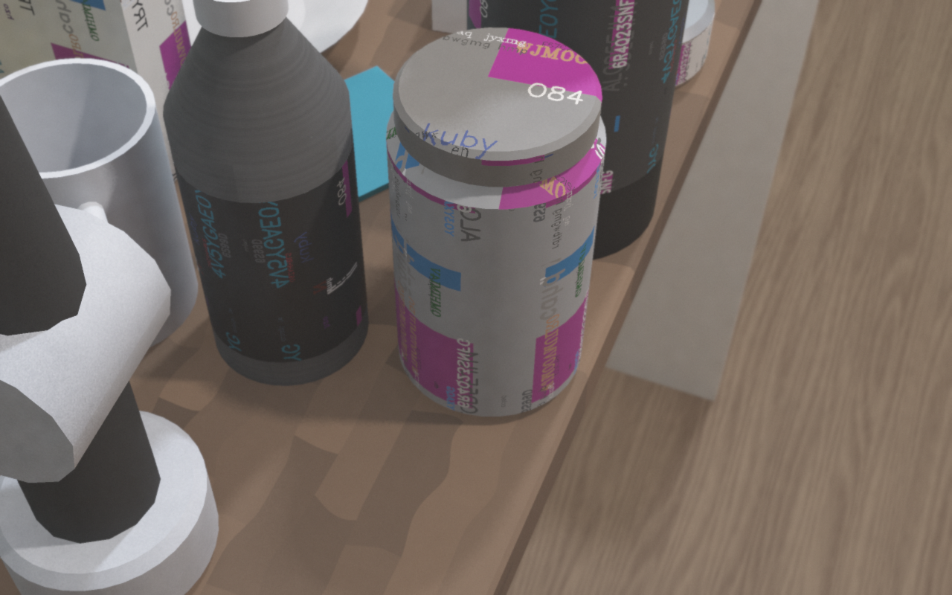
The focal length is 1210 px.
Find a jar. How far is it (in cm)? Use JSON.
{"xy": [493, 216], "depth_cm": 39.0}
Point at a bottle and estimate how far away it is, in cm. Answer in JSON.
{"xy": [269, 193], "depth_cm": 41.0}
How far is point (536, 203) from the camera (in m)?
0.389
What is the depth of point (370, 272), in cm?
52.9
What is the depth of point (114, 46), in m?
0.506
